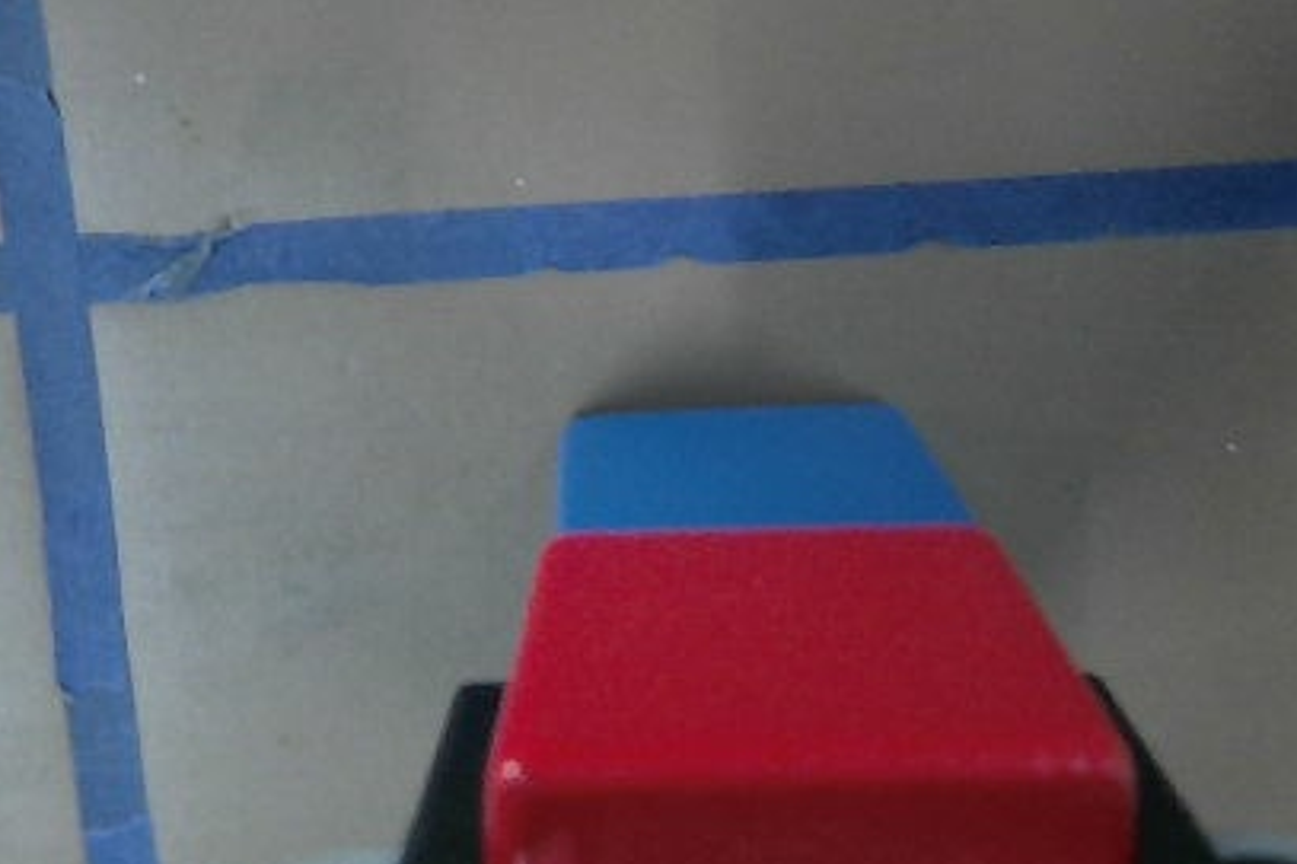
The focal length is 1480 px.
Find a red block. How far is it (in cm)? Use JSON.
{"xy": [798, 757], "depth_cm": 11.5}
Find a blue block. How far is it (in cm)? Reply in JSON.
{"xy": [811, 463], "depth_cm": 19.2}
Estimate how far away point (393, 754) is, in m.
0.22
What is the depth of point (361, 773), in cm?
22.1
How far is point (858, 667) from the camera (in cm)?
12.9
